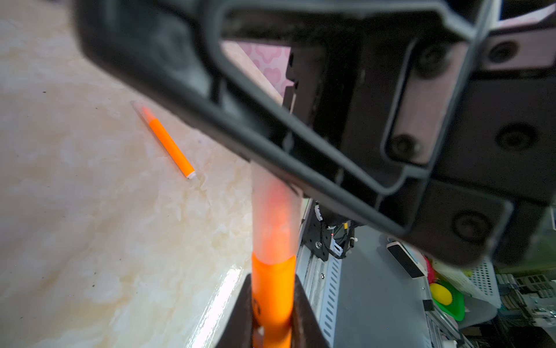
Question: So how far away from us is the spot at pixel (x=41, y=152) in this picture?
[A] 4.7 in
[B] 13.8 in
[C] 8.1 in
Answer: C

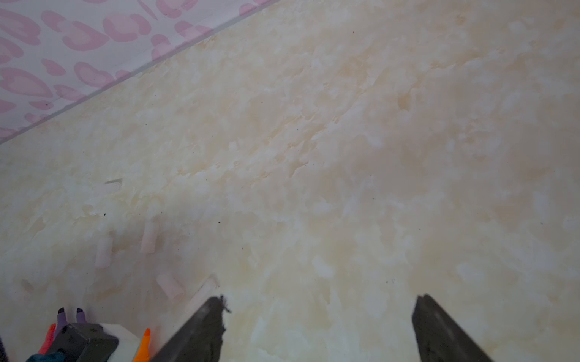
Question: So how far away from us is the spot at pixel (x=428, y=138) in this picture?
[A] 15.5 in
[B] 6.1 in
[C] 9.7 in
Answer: C

